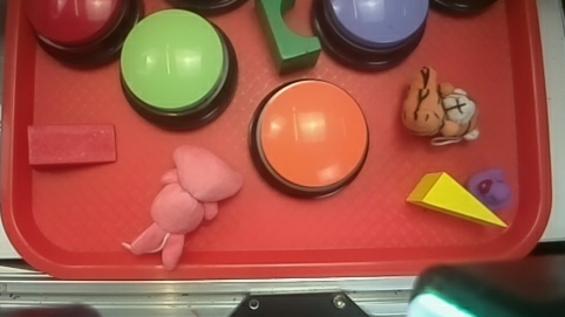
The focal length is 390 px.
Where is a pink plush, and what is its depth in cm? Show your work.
Position in the image: (201, 181)
Edge pixels: (161, 252), (215, 156)
Size in pixels = sqrt((215 - 161)^2 + (252 - 156)^2) = 110 px
Actual size ≈ 7.6 cm
Distance from the camera = focal length * actual size / size in pixels = 390 * 7.6 / 110 = 26.9 cm
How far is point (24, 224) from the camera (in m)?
0.275
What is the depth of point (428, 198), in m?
0.269
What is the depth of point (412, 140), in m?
0.298
